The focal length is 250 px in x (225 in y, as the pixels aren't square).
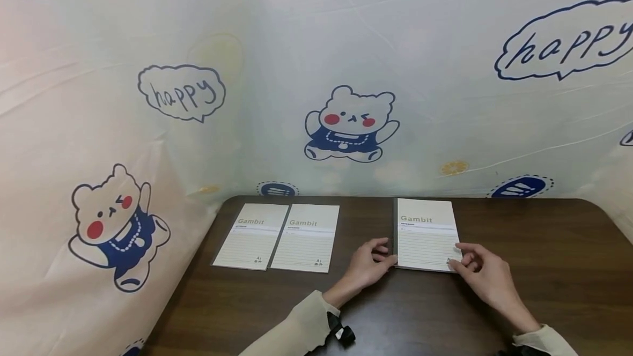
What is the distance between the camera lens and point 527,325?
0.359 m

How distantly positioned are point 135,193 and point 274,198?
0.351 metres

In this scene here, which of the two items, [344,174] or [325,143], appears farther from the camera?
[344,174]

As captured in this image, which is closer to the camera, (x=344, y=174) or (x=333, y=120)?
(x=333, y=120)

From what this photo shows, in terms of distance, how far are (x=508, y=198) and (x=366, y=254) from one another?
1.505 ft

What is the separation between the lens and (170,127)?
1.815 feet

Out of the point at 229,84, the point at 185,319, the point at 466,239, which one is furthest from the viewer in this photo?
the point at 466,239

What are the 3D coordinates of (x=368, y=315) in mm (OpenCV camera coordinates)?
(103, 305, 489)

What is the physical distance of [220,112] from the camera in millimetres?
513

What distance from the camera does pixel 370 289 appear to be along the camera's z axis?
531mm

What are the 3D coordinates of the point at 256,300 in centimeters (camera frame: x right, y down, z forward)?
(-12.5, 28.6, 53.1)

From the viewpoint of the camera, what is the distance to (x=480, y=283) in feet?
1.367

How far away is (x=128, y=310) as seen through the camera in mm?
442

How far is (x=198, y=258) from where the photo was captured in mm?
647

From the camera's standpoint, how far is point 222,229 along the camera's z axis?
71.1cm

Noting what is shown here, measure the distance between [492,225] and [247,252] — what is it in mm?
616

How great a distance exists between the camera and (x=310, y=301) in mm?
430

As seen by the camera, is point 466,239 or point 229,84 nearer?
point 229,84

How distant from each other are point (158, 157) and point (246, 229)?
28.2cm

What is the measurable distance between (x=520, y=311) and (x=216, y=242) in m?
0.660

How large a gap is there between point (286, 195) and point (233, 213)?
6.36 inches

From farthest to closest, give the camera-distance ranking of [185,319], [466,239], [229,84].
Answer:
[466,239] → [185,319] → [229,84]

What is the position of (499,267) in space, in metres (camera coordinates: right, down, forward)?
(0.325, 0.177, 0.425)
